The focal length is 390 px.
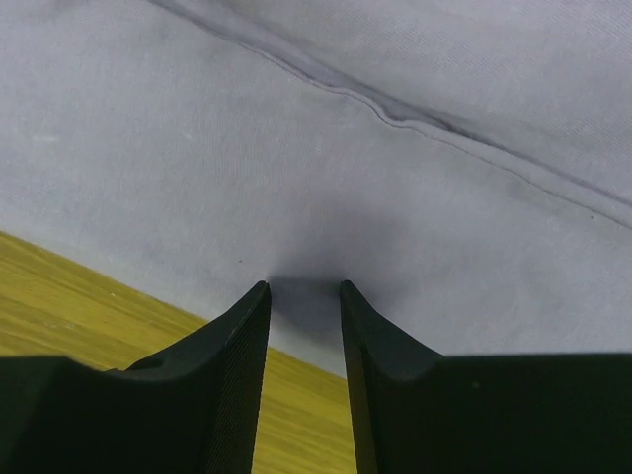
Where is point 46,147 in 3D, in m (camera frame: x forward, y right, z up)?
(0.147, -0.103, 0.035)

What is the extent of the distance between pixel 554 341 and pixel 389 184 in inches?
3.26

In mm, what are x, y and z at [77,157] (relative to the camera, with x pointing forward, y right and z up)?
(146, -91, 31)

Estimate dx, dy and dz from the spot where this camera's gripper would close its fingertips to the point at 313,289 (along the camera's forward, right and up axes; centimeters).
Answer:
(0.8, 0.3, -0.1)

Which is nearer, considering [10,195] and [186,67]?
[186,67]

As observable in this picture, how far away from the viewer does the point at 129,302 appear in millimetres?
176

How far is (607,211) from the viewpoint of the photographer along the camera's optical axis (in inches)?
4.83

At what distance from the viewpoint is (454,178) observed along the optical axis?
121 millimetres

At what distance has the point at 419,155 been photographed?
0.116 metres

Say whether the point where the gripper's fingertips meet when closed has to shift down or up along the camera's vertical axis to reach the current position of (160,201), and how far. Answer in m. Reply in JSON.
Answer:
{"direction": "up", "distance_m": 0.034}

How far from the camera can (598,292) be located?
13.3 cm

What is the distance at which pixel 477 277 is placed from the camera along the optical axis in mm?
132

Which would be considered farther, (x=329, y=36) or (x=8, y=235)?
(x=8, y=235)

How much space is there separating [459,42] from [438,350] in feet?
0.357

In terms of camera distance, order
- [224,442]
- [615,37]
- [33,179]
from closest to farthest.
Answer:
[224,442] < [615,37] < [33,179]

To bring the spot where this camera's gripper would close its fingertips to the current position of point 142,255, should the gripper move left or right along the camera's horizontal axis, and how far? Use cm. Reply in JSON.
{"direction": "left", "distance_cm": 6.8}

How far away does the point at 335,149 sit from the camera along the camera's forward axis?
0.146 metres

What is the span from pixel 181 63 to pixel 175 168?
3.6 centimetres

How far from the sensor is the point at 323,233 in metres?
0.146

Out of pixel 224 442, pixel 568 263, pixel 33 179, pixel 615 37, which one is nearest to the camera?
pixel 224 442

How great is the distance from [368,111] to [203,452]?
11.4 cm

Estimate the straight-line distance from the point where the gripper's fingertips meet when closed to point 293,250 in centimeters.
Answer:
1.6

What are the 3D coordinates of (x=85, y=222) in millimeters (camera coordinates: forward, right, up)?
(159, -96, 7)

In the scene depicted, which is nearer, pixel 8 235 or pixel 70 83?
pixel 70 83

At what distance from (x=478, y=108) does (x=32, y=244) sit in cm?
18.8

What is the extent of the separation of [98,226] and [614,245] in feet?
0.625

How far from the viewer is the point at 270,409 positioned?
0.191m
